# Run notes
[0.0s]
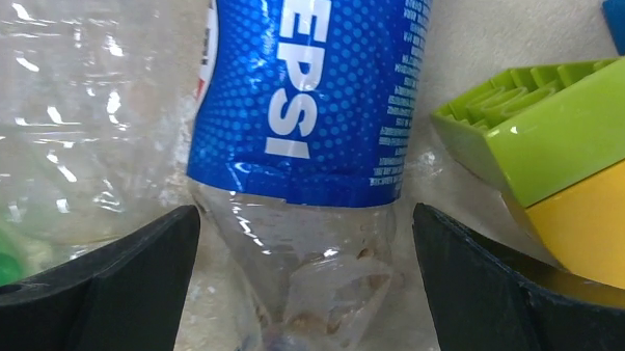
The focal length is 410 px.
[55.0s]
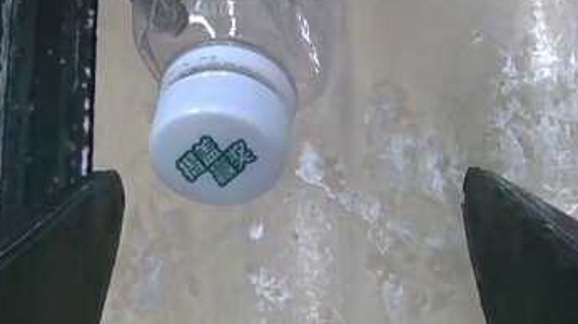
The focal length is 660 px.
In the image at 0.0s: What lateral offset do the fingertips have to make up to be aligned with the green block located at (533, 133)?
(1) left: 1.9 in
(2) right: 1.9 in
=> 2
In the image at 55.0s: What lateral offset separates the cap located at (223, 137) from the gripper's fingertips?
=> Left: 0.5 in.
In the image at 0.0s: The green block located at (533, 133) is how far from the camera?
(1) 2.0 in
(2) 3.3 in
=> 2
